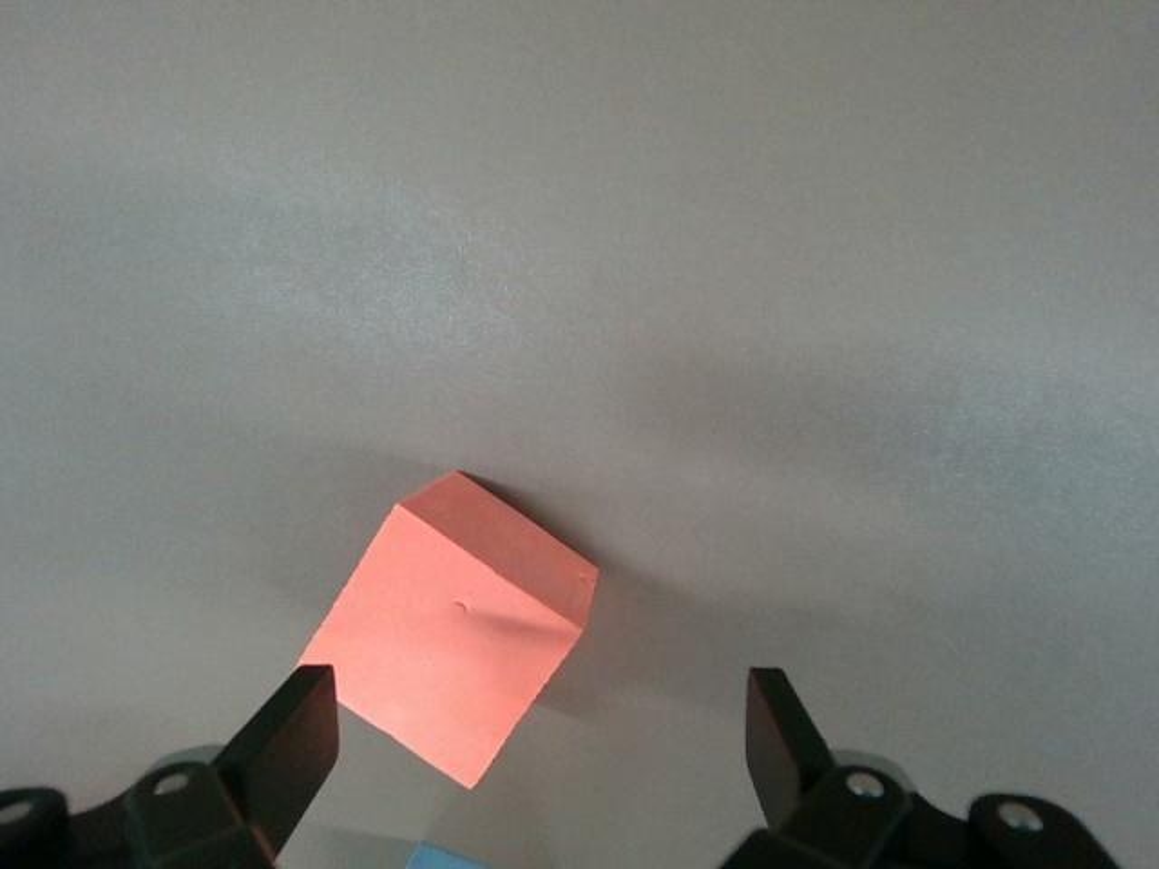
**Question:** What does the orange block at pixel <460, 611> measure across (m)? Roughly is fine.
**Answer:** 0.06 m

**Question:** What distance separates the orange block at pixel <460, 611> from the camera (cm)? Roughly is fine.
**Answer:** 19 cm

